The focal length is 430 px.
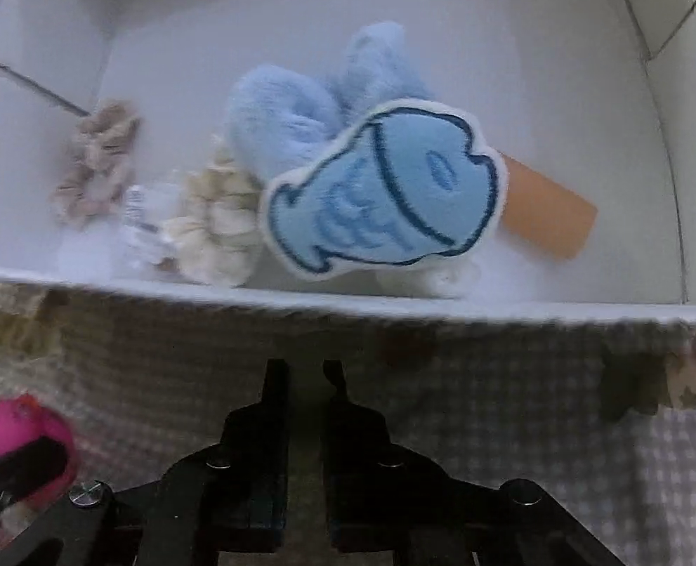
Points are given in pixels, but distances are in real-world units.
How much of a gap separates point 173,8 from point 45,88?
10.3 centimetres

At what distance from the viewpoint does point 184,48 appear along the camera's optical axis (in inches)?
8.53

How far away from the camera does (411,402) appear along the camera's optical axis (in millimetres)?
142

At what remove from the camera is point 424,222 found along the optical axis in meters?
0.099

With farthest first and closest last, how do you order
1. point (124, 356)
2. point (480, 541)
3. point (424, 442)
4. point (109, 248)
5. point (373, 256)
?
point (109, 248) → point (124, 356) → point (424, 442) → point (373, 256) → point (480, 541)

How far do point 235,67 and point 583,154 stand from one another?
0.176 metres

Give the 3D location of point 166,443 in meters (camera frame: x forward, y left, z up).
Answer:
(0.159, 0.074, -0.068)

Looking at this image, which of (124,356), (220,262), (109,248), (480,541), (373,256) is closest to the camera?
(480,541)

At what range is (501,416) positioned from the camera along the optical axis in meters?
0.137

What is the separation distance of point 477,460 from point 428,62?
0.164m

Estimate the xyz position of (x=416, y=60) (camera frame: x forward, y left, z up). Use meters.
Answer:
(0.177, -0.033, 0.101)

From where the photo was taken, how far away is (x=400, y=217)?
100mm

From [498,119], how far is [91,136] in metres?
0.217

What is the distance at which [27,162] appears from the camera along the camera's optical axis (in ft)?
0.569

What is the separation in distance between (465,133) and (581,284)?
8.9 cm

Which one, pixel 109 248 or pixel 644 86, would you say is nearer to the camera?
pixel 644 86

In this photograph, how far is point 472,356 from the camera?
144 millimetres

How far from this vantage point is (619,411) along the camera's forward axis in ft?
0.409

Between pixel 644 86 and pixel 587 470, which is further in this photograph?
pixel 644 86

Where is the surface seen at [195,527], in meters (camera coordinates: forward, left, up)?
(0.058, 0.023, -0.040)

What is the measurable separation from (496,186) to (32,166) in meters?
0.220

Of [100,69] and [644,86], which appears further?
[100,69]

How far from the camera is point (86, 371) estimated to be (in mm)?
183
